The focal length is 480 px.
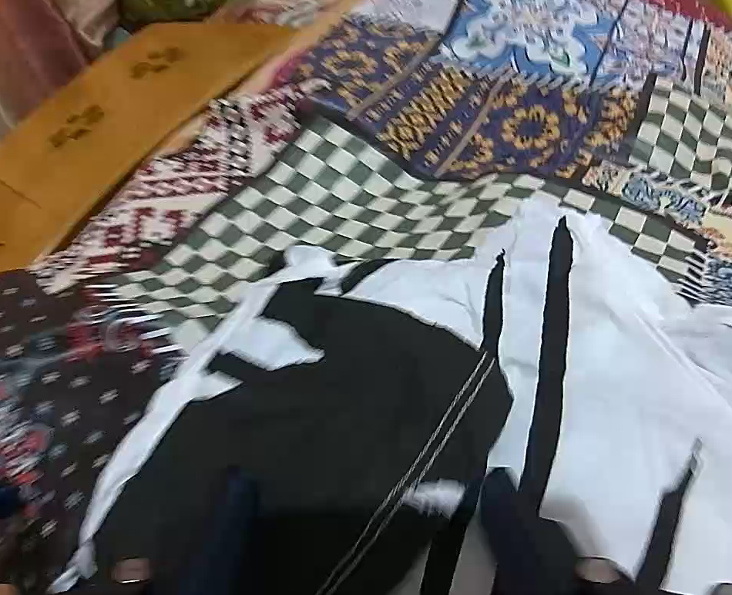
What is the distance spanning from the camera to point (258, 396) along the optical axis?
135 mm

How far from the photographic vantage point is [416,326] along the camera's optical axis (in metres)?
0.14

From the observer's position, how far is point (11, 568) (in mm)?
137

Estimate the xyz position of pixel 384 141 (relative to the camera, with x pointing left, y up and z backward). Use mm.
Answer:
(-12, 107, -314)

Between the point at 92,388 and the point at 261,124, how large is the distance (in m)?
0.22

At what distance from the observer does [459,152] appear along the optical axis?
31.8 cm

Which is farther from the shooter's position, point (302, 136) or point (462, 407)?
point (302, 136)

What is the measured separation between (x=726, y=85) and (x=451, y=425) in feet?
1.34

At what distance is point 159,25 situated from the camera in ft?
2.05

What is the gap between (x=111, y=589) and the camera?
61mm

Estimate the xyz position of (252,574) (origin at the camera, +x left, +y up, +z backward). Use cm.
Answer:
(2.9, -6.8, -10.1)

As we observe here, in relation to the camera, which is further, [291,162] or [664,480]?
[291,162]

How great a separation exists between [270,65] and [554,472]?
41.9cm

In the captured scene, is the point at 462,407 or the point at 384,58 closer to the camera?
the point at 462,407

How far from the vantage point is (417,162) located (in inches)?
12.37

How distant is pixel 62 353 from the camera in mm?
199

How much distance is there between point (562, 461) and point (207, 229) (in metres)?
0.24
